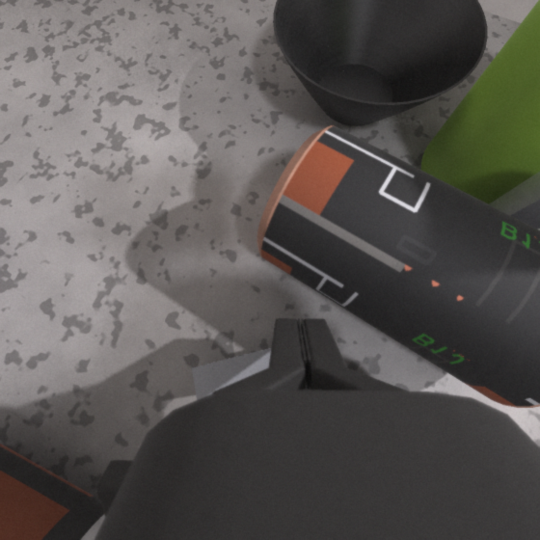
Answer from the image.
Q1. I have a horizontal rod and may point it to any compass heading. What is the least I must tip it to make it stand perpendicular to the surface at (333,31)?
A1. 35 deg.

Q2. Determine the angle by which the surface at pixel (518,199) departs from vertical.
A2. 0 deg.

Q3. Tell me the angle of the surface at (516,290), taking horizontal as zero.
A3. 15 deg.

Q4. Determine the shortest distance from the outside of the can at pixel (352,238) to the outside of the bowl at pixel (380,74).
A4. 19 millimetres.

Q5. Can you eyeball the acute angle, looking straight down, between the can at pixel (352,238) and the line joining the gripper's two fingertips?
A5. 33 deg.

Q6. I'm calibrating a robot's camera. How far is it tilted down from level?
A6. 75 deg.

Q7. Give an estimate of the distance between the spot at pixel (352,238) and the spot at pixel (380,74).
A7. 159 millimetres.

